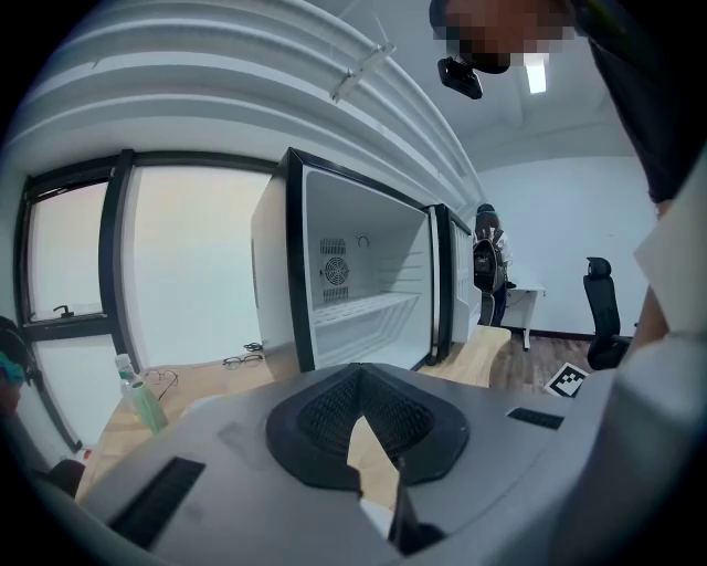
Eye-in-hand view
depth of point (485, 364)
Approx. 0.42 meters
How far would I have to move to get from point (265, 320) to point (391, 411) in a straight line?
Approx. 0.35 meters
How far does the camera sit from point (262, 160)?
Approx. 0.83 meters
Identify whichever of point (375, 400) and point (270, 335) lies farther from the camera.
Point (270, 335)
What's the depth to point (265, 320)?
Approx. 0.35 meters
What's the length of the vector from point (485, 364) to point (487, 197)?
Approx. 2.58 meters
Could you estimate how far point (391, 411) is from the camera?
Approx. 0.08 meters
